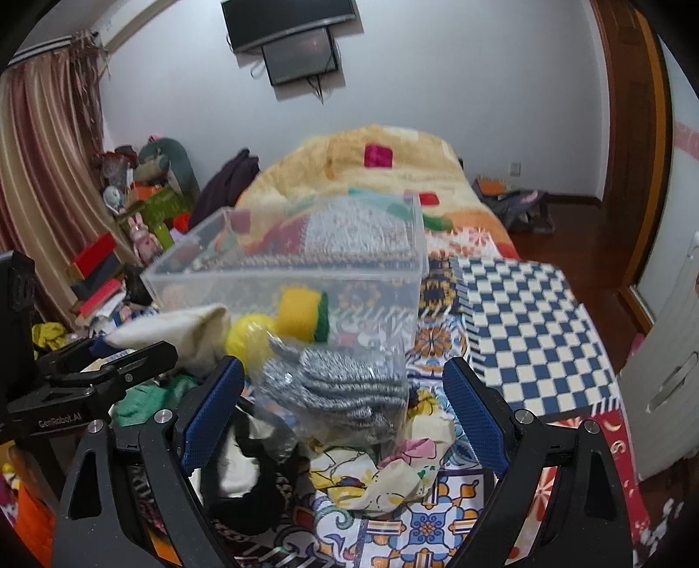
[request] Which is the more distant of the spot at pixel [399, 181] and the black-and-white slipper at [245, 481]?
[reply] The spot at pixel [399, 181]
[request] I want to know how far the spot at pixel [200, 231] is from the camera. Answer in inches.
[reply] About 11.4 in
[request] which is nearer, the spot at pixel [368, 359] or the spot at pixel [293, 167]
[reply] The spot at pixel [368, 359]
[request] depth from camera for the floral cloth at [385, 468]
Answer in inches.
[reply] About 4.4 in
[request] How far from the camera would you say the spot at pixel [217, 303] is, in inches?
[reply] About 8.3 in
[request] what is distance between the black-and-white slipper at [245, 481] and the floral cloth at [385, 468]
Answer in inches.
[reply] About 2.8 in
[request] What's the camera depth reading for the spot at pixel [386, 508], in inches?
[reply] About 3.7 in
